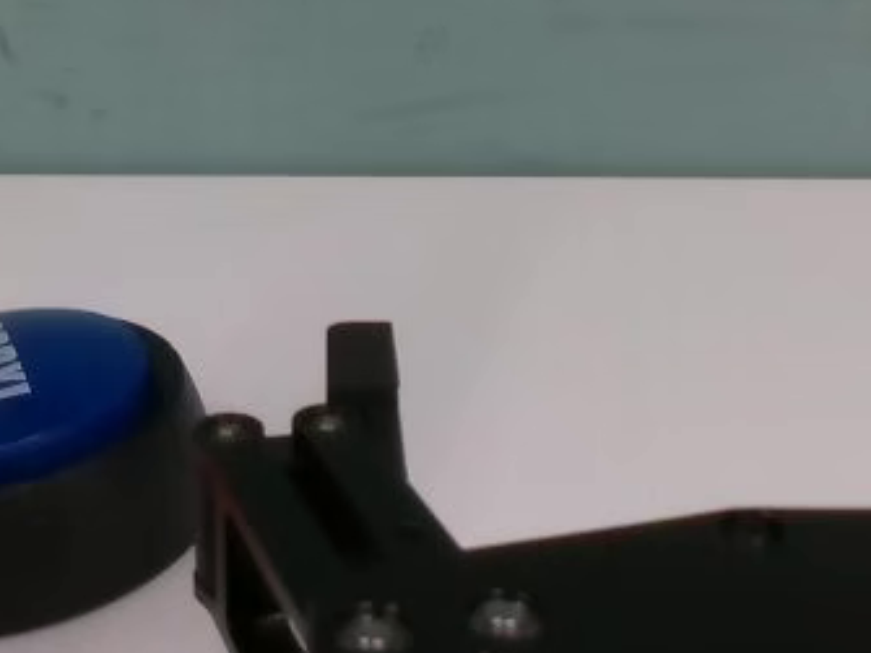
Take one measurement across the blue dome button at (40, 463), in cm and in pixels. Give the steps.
True size ≈ 6.7 cm
Edges: (4, 314), (78, 614)
Size in the image = √((78 − 4)² + (614 − 314)²) = 309 px
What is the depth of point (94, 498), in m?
0.303
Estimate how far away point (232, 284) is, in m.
0.450
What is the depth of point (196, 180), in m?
0.533
